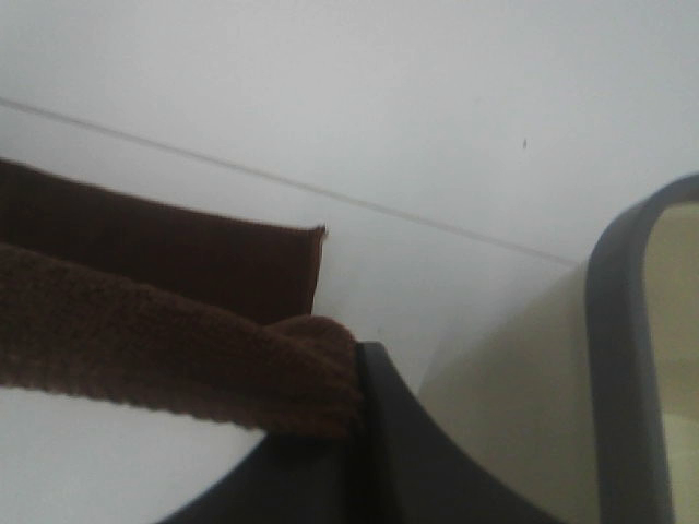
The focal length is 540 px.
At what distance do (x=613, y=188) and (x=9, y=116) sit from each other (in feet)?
1.388

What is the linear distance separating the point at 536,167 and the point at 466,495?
38.0 centimetres

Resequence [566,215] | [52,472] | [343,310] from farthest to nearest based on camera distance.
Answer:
1. [566,215]
2. [343,310]
3. [52,472]

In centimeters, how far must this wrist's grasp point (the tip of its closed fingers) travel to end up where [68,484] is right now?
22.8

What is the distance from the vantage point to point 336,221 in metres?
0.370

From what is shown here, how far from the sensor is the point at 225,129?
38.1cm

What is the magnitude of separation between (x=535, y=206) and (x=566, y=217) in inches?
0.97

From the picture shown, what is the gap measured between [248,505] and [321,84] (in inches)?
14.76

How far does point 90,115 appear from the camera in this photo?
360mm

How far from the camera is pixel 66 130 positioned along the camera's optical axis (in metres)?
0.351

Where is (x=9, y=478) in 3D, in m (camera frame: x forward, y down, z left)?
(0.271, 0.116, 0.168)

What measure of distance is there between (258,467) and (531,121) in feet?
1.338

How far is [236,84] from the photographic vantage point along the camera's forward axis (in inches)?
15.60

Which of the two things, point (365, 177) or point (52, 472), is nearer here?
point (52, 472)

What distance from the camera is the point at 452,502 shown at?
2.52 inches

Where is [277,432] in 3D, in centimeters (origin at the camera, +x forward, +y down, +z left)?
(8.2, 2.8, 1.1)

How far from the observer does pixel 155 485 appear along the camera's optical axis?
0.283 m

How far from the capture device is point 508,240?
38.7 cm

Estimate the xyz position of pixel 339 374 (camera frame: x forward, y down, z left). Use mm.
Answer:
(101, 24, 2)

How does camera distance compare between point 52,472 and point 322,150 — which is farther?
point 322,150

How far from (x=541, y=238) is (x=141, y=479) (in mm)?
295

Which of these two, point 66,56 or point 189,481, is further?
point 66,56

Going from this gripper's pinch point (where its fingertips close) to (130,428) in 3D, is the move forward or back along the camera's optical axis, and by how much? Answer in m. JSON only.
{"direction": "forward", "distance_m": 0.171}

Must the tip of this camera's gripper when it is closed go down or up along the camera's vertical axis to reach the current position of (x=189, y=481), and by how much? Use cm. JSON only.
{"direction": "down", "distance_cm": 9.3}

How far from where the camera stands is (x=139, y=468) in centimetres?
28.5

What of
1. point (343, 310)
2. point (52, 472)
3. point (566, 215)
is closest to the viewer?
point (52, 472)

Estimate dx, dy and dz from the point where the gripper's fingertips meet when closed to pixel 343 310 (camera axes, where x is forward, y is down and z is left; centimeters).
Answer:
(22.3, 1.1, 0.4)
